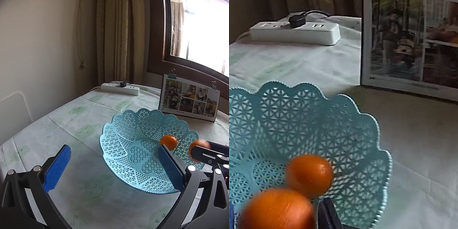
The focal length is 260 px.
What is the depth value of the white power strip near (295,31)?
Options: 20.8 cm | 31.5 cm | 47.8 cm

47.8 cm

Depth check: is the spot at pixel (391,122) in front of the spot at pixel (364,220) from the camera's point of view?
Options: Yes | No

No

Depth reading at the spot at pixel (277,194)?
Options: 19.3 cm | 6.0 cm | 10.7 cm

10.7 cm

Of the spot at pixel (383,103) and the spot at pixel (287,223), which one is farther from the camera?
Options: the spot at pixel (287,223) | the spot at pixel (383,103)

the spot at pixel (383,103)

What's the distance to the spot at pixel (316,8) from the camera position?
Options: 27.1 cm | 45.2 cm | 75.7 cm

75.7 cm

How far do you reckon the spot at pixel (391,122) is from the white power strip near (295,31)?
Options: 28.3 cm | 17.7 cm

28.3 cm

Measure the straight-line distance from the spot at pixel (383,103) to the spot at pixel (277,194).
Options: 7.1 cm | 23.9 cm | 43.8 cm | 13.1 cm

23.9 cm

